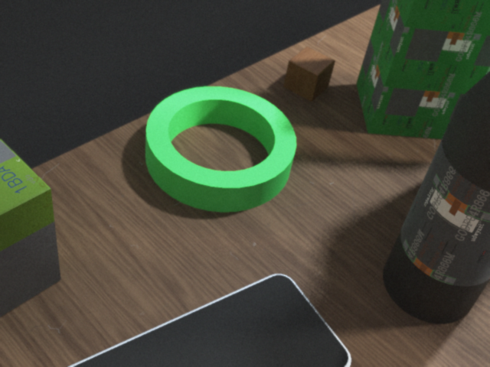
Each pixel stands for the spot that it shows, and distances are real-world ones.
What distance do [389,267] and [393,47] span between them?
16.3 centimetres

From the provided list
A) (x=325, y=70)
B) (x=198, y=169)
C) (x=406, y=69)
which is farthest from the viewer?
(x=325, y=70)

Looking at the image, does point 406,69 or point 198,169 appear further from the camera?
point 406,69

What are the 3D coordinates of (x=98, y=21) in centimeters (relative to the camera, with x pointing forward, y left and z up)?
(181.9, 39.4, 43.7)

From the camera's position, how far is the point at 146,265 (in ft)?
1.377

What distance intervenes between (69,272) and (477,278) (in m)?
0.239

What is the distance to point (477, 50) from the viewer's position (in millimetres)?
482

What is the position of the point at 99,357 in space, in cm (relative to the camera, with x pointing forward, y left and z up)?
(36.4, 7.8, -9.4)

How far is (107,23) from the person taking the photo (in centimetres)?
181.7

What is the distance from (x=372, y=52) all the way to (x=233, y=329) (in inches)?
10.43

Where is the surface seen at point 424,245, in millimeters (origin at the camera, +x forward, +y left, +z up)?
(383, -102, -35)

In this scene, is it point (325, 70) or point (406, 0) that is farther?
point (325, 70)

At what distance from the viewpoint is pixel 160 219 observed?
44.7 cm

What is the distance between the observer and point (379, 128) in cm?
53.2

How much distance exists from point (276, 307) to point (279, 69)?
24.9 centimetres

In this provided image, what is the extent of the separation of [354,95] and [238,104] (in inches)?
4.62

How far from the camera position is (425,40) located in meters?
0.474

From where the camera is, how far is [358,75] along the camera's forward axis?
1.884 ft

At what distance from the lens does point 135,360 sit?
36.5 centimetres

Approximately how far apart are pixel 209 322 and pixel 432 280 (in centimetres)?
13.1

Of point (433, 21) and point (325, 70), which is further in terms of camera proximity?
point (325, 70)

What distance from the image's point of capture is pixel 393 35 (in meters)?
0.488

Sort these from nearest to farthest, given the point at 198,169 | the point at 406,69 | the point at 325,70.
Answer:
the point at 198,169, the point at 406,69, the point at 325,70
